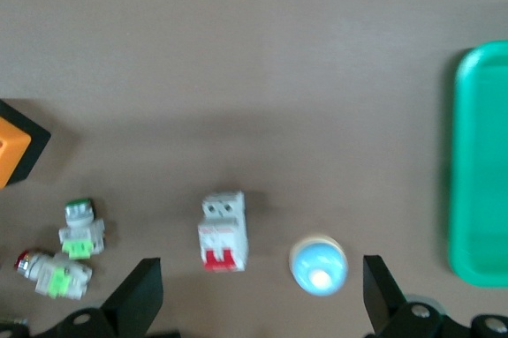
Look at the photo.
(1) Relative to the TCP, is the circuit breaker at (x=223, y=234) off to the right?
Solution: no
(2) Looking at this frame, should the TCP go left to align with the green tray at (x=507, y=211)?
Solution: no
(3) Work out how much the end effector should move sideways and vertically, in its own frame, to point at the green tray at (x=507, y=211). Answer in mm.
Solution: 269 to the right and 50 down
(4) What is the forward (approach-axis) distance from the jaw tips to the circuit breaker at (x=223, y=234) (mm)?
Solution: 173
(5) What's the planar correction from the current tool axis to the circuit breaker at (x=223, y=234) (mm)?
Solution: 49 to the left and 57 down
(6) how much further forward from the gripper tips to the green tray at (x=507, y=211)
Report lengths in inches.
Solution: 9
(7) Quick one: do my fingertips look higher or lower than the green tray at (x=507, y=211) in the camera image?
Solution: lower
